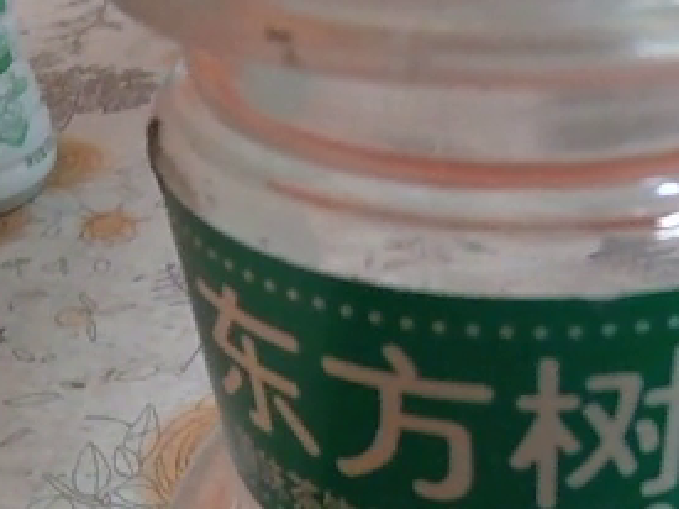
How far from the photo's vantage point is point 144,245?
0.31m

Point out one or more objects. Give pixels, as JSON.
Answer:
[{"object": "green label band", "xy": [514, 421]}]

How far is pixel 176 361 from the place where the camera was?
257 mm

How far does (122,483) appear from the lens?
220mm

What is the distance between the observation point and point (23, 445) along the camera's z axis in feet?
0.76

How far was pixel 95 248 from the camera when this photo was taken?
1.012ft

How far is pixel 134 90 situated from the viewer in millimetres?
411
